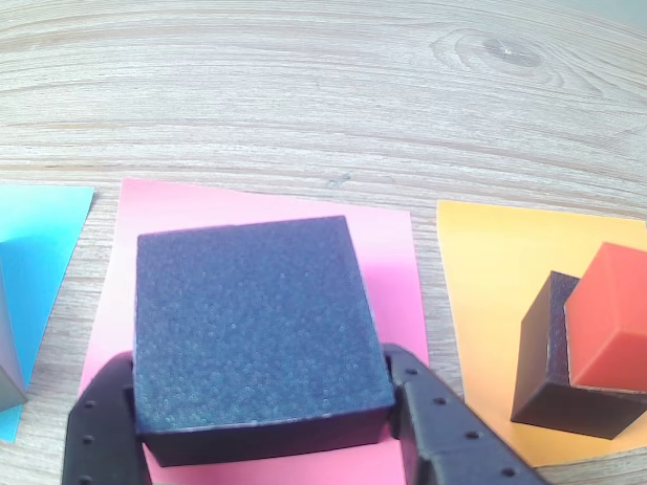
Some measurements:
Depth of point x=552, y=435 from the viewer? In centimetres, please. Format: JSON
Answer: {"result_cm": 14.4}
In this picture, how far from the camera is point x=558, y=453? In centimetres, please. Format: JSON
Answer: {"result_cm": 14.1}
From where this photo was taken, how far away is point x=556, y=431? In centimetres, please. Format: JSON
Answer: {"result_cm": 14.4}
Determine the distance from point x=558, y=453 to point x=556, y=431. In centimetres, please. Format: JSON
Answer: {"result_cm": 0.8}
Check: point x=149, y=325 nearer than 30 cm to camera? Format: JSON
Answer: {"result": true}
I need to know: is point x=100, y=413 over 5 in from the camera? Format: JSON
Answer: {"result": false}
